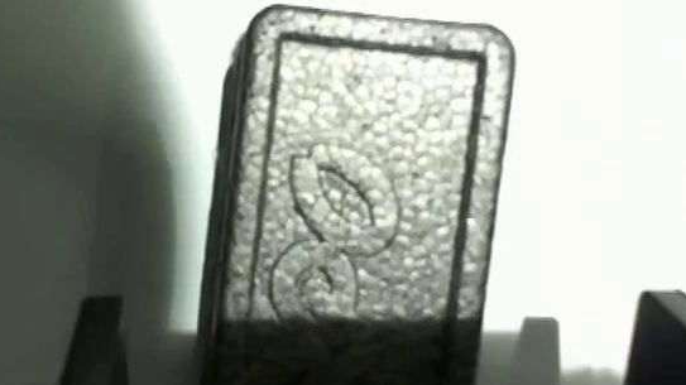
farther object (pixel (682,351) | pixel (620,152)): pixel (620,152)
pixel (101,91) depth from viewpoint (millimetres): 201
pixel (153,92) z-depth (millimetres): 202
pixel (206,46) depth from viewpoint (millimetres): 202
depth reading for pixel (580,17) (millimetres): 203
d(pixel (639,123), pixel (620,152)) (millimetres): 7
